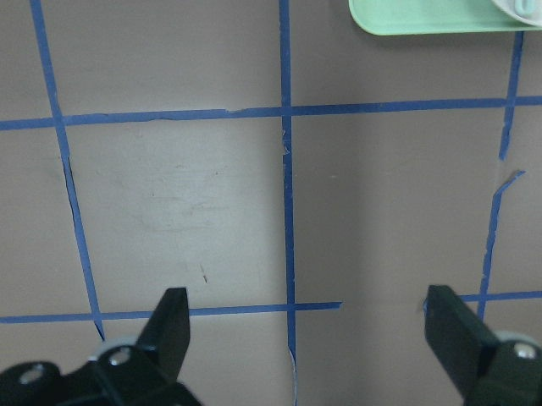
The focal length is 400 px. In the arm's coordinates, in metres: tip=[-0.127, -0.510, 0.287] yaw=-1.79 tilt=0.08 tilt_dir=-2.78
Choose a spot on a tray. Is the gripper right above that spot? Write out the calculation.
Tray: at (383, 17)
Going straight down, the gripper lands at: (282, 166)
Error right in the image: about 0.102 m
Error up in the image: about 0.149 m
Image right, in the arm's axes = (cos(yaw), sin(yaw)) = (cos(-1.79), sin(-1.79)) = (-0.217, -0.976)
Image up, in the arm's axes = (-sin(yaw), cos(yaw)) = (0.976, -0.217)
Move = error right * image right + error up * image up = 0.102 * (-0.217, -0.976) + 0.149 * (0.976, -0.217) = (0.123, -0.132) m
New position = tip + move = (-0.127, -0.510) + (0.123, -0.132) = (-0.004, -0.642) m
Length of the move = sqrt(0.123^2 + (-0.132)^2) = 0.180 m
Lined up (within 0.02 m)? 0.180 >= 0.02, so no
